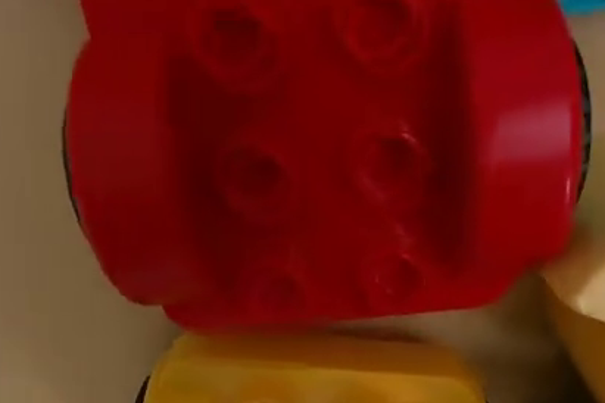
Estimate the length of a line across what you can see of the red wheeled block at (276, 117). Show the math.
Actual size ~ 5.5 cm
Edges: (68, 123), (581, 110)
Size in the image = sqrt((581 - 68)**2 + (123 - 110)**2) = 513 px
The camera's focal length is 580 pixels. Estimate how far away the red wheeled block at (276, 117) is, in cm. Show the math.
Depth = focal length * actual size / size in the image = 580 * 5.5 / 513 = 6.2 cm
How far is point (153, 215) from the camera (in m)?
0.066
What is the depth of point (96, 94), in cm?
6.3
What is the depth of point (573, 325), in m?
0.089
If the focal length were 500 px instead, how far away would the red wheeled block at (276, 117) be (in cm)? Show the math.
Depth = focal length * actual size / size in the image = 500 * 5.5 / 513 = 5.4 cm
